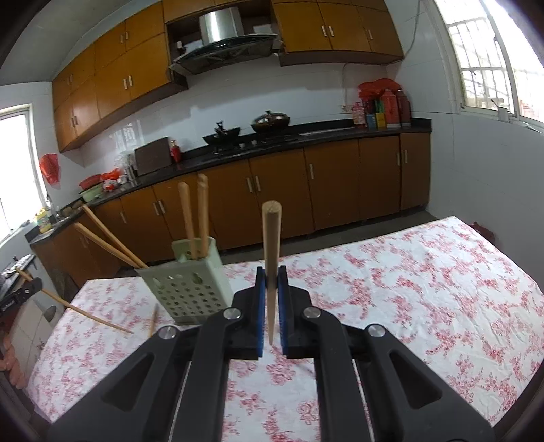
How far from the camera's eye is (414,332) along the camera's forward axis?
0.218 m

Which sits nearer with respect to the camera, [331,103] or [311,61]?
[311,61]

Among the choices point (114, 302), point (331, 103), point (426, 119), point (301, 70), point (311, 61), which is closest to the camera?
point (114, 302)

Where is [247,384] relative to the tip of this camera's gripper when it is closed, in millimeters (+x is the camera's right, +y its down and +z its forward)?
(-32, 177, 83)

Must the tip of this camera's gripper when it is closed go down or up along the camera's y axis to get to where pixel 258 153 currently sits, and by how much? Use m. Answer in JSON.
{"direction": "up", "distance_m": 0.475}

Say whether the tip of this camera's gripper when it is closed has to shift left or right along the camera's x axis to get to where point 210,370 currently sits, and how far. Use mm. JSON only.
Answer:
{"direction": "left", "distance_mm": 18}

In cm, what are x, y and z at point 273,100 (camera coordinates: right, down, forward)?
(1.7, -106.5, 161.0)

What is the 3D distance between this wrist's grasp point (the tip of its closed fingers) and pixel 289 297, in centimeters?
4.4

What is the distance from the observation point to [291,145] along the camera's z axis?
127.8 cm

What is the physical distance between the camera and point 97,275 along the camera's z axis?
1268mm

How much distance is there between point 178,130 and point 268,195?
1094 millimetres

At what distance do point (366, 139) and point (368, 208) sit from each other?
53.5 cm

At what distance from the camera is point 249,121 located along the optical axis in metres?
1.680

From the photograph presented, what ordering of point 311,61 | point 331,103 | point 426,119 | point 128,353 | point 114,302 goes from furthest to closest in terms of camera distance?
point 331,103
point 311,61
point 426,119
point 114,302
point 128,353

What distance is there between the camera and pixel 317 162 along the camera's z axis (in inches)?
52.40

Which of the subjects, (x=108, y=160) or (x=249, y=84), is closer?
(x=249, y=84)

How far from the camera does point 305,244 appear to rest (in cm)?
152.5

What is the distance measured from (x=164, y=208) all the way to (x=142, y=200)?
0.671ft

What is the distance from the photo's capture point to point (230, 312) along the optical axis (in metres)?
0.075

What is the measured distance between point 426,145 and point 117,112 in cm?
263.8

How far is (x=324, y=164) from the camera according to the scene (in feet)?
4.399

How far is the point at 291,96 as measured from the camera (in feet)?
5.248

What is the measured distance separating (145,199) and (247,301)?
1.595 metres

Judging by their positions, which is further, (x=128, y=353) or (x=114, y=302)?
(x=114, y=302)

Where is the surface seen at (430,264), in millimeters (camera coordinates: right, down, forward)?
(321, 85, 323)

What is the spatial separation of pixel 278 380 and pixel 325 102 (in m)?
1.970

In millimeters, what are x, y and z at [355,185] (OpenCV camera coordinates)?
(607, -264, 1414)
